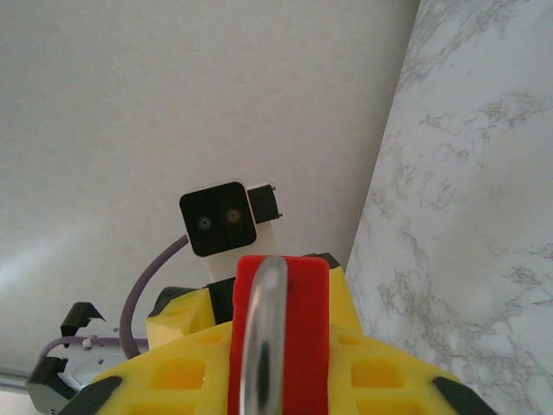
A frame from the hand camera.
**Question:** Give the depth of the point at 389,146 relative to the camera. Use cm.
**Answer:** 62.2 cm

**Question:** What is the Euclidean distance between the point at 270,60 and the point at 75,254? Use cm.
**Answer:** 57.9 cm

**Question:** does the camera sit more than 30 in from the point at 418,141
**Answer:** no

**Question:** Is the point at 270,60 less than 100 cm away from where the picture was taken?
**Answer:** yes

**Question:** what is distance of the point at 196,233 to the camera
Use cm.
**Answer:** 20.6 cm

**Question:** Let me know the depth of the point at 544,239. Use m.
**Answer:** 0.262 m

